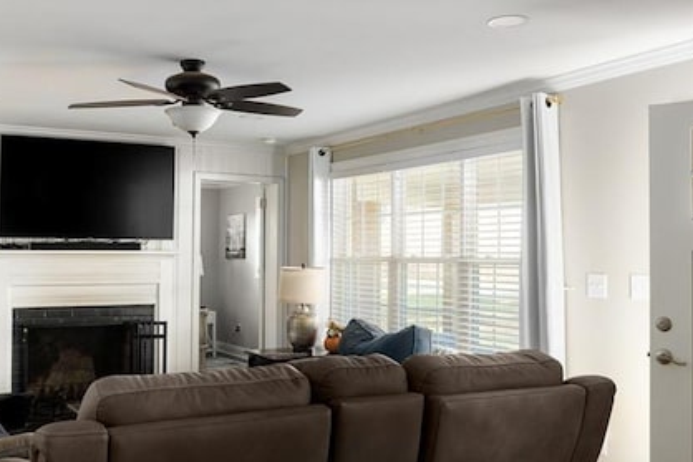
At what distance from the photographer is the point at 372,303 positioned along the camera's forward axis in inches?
243

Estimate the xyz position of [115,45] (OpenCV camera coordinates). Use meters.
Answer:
(-1.17, -0.93, 3.76)

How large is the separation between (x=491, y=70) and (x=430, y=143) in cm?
124

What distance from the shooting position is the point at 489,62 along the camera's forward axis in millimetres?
4158

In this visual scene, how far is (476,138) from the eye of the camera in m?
5.11

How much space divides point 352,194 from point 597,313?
8.93 feet

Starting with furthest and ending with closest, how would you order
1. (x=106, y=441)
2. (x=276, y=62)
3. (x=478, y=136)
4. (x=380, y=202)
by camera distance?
(x=380, y=202)
(x=478, y=136)
(x=276, y=62)
(x=106, y=441)

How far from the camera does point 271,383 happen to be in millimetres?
2287

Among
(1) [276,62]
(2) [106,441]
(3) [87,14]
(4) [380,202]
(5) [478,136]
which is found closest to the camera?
(2) [106,441]

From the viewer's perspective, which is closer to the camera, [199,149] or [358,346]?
[358,346]

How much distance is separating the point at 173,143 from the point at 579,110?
145 inches

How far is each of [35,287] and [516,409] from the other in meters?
4.62

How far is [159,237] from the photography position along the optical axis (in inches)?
257

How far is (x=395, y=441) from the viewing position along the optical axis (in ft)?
7.79

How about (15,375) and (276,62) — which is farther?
(15,375)

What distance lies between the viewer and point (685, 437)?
339cm

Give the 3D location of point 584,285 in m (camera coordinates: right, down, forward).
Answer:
(1.36, 0.32, 4.37)

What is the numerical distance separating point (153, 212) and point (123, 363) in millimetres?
1359

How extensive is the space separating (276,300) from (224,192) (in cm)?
284

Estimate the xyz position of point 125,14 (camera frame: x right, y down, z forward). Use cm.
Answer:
(-97, -95, 328)

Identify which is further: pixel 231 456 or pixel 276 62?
pixel 276 62

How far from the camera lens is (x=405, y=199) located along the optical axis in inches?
231

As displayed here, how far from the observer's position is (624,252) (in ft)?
13.6
